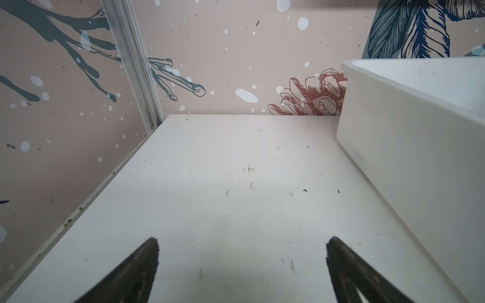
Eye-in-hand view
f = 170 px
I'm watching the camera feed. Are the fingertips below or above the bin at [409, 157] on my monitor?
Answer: Below.
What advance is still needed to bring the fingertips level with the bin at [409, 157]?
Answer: 9.5 cm forward.
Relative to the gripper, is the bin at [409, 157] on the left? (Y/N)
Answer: N
